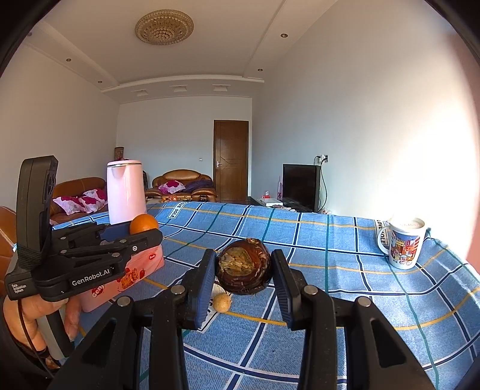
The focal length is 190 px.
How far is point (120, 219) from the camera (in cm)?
47.0
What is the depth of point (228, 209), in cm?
54.8
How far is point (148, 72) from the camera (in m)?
2.563
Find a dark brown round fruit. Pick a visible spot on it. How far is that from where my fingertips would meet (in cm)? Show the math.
Where the fingertips would meet: at (243, 257), depth ≈ 12.9 cm
Dark brown round fruit: at (244, 271), depth ≈ 10.2 cm
Ahead = object depth - fingertip depth = 10.2 - 12.9 = -2.7 cm
Right of the fingertips ≈ 0.0 cm
Down from the fingertips ≈ 0.0 cm
Straight-line distance = sqrt(ahead^2 + right^2 + down^2) = sqrt((-2.7)^2 + 0.0^2 + 0.0^2) = 2.7 cm
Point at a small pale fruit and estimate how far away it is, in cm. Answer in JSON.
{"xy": [221, 302], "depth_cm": 21.1}
